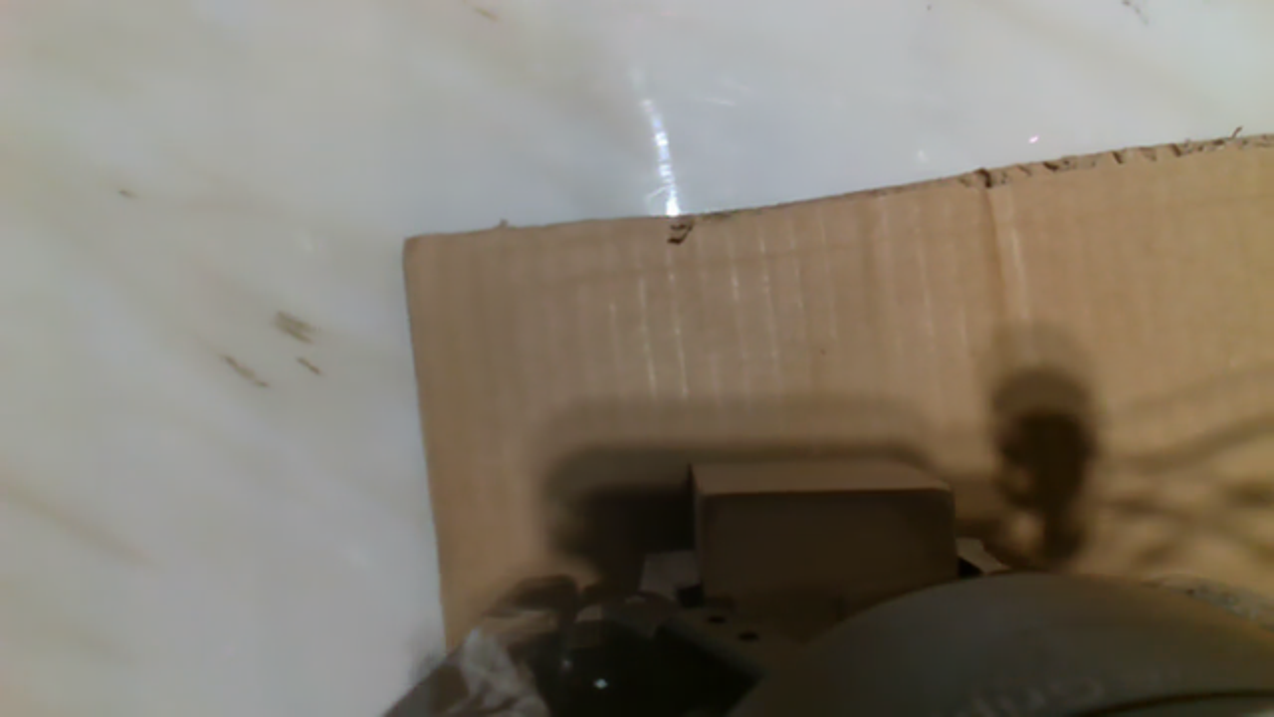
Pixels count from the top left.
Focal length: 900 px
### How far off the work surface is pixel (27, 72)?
Roughly 0.0 cm

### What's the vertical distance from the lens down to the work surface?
Roughly 23.2 cm

